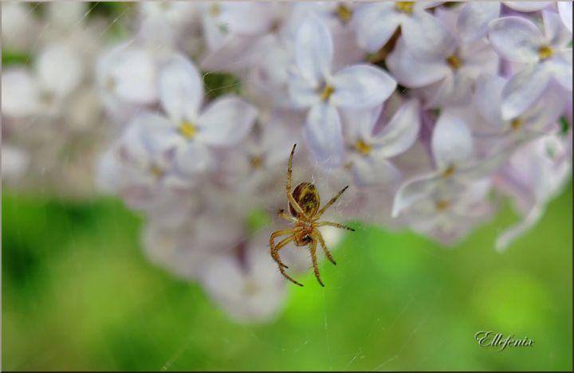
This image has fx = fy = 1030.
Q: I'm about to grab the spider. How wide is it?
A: The spider: about 0.9 cm.
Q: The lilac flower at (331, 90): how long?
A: Somewhere around 1.7 cm.
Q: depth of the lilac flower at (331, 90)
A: 12.3 cm from the camera.
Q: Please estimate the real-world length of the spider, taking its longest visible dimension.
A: 1.6 cm end to end.
